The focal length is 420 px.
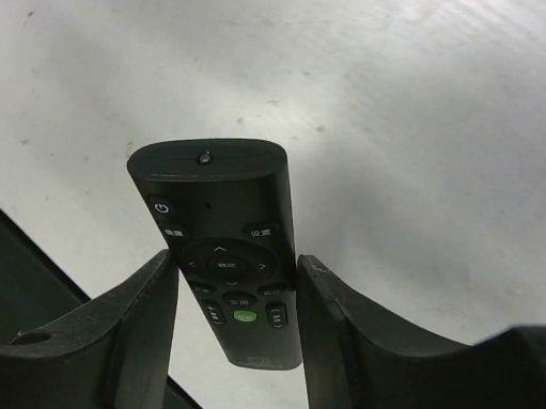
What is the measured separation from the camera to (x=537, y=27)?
0.491 ft

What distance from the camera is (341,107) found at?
0.182m

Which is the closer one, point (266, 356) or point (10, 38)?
point (266, 356)

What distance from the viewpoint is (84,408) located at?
5.9cm

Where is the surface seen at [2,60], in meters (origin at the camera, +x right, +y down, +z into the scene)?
(-0.168, -0.090, 0.249)

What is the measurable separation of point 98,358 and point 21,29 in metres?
0.245

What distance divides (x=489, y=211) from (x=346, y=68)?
0.081m

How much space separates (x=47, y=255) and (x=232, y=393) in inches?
6.42

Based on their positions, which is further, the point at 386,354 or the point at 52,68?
the point at 52,68

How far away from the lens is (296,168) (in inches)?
7.80

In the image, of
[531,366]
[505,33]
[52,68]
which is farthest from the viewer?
[52,68]

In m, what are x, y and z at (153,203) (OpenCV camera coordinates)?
(-0.030, 0.000, 0.105)

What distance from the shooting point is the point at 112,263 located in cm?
26.5

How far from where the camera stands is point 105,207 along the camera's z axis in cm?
25.3

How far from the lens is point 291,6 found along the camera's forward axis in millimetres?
177

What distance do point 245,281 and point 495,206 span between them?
0.106 meters

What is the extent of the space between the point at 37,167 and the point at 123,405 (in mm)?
235

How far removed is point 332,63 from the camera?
17.8cm

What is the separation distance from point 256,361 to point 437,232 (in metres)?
0.096

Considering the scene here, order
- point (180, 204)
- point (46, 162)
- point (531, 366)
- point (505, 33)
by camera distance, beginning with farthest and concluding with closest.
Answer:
point (46, 162)
point (505, 33)
point (180, 204)
point (531, 366)

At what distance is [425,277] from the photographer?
0.624ft

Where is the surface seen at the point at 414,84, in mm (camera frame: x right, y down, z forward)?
(55, -47, 169)

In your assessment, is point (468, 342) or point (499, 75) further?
point (468, 342)
